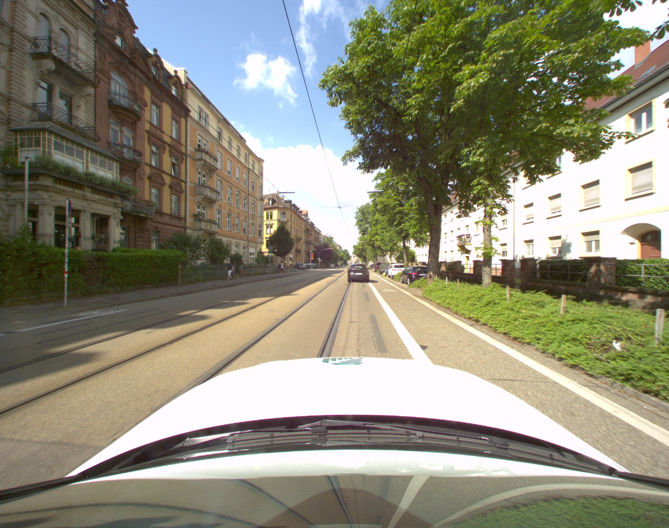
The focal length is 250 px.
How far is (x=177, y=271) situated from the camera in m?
16.1

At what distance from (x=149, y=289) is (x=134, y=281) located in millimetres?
796

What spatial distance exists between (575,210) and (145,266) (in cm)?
2661

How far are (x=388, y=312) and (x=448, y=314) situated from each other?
5.88 ft

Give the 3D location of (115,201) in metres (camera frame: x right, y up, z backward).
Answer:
(-14.49, 3.90, -16.24)

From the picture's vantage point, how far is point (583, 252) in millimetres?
16045

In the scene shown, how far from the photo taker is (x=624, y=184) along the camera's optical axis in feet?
44.1

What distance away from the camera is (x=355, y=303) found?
9.49 m

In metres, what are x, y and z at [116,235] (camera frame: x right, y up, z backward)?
(-14.51, 1.72, -16.27)

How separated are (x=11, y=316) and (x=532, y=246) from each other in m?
29.0

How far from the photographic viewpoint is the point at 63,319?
273 inches

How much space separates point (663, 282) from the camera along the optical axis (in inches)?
370

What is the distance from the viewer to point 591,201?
50.9ft

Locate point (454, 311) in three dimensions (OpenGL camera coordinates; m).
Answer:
(3.72, -1.56, -8.10)

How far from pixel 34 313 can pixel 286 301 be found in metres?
7.53

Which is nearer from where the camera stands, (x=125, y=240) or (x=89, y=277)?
(x=89, y=277)

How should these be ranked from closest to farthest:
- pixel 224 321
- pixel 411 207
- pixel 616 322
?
pixel 616 322, pixel 224 321, pixel 411 207

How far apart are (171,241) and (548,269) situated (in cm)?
2418

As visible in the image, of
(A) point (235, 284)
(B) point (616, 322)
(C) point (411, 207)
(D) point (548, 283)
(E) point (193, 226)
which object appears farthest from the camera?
(E) point (193, 226)

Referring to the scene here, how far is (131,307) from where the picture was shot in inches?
345

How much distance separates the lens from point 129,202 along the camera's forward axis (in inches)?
724

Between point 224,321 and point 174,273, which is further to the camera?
point 174,273

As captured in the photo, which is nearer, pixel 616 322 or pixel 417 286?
pixel 616 322
